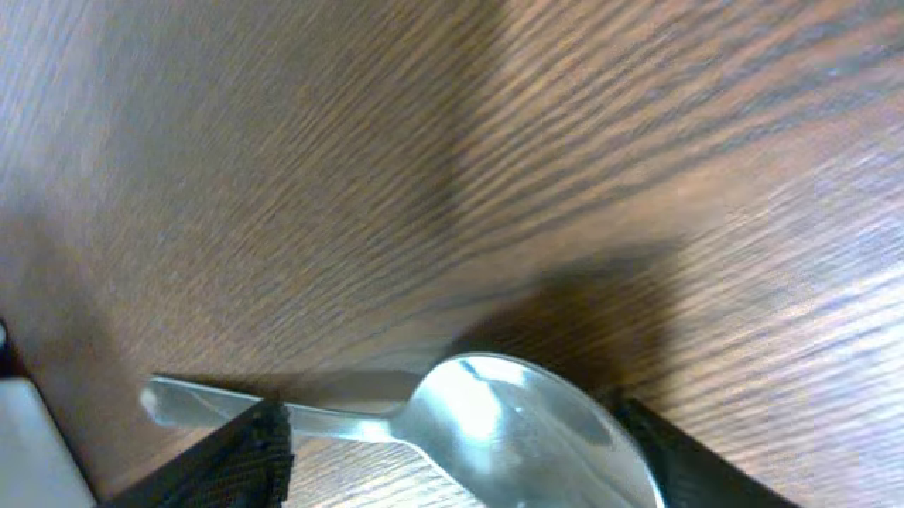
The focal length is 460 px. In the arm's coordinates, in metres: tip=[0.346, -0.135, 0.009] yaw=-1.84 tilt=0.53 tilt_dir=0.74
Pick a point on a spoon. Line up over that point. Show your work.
Spoon: at (495, 415)
Where the gripper would land: (471, 395)
Gap right in the image ≈ 0.006 m
Gap up in the image ≈ -0.003 m
Image right, in the arm's axes = (cos(yaw), sin(yaw)) = (cos(-1.84), sin(-1.84)) = (-0.266, -0.964)
Image up, in the arm's axes = (-sin(yaw), cos(yaw)) = (0.964, -0.266)
Move = gap right * image right + gap up * image up = 0.006 * (-0.266, -0.964) + (-0.003) * (0.964, -0.266) = (-0.004, -0.005) m
Target = tip + move = (0.346, -0.135) + (-0.004, -0.005) = (0.342, -0.140) m
Distance to move = sqrt((-0.004)^2 + (-0.005)^2) = 0.006 m
Lined up before the move (within 0.02 m)? 0.006 < 0.02, so yes
